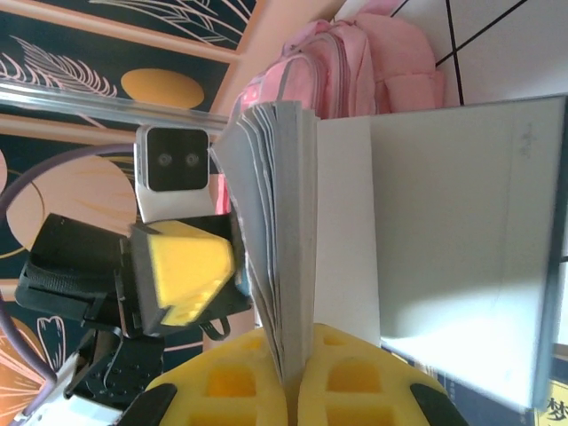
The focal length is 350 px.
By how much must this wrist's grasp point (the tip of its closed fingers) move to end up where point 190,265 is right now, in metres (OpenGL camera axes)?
(-0.044, 0.013, -0.063)

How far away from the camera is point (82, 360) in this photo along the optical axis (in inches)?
12.05

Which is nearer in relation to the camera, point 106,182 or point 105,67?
point 105,67

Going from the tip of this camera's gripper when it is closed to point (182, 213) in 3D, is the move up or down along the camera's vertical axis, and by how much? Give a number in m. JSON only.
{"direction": "up", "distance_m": 0.037}

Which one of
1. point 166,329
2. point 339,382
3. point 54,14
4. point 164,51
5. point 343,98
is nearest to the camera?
point 339,382

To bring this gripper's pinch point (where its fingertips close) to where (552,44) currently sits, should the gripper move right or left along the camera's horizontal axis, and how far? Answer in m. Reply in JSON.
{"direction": "right", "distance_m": 0.191}

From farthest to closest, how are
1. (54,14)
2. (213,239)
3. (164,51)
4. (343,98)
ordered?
(164,51)
(54,14)
(343,98)
(213,239)

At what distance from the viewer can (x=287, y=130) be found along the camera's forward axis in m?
0.065

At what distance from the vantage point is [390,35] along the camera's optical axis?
0.348 m

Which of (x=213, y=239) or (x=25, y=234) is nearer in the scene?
(x=213, y=239)

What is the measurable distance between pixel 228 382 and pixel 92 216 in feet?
2.732

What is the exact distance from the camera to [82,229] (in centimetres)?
26.4

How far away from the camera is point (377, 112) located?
31.3cm

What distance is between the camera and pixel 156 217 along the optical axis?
0.714 ft

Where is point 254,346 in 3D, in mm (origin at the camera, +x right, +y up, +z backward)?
(-7, -29, -78)

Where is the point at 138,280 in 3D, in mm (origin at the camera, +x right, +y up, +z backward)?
(-74, -33, -179)

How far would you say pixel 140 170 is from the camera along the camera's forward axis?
0.717 feet

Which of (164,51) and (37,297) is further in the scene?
(164,51)

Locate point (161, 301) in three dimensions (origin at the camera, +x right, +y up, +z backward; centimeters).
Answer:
(-5.4, -3.8, -15.6)

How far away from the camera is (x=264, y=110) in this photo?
0.216ft

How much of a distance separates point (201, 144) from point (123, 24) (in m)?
0.504

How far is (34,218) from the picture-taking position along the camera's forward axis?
0.738 meters

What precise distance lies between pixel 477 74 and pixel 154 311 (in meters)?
0.320

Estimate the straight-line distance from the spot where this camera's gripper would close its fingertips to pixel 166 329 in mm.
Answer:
110

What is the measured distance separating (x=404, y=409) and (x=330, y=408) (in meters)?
0.012

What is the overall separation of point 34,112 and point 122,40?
31.1cm

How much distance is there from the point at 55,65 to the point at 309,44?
57.9cm
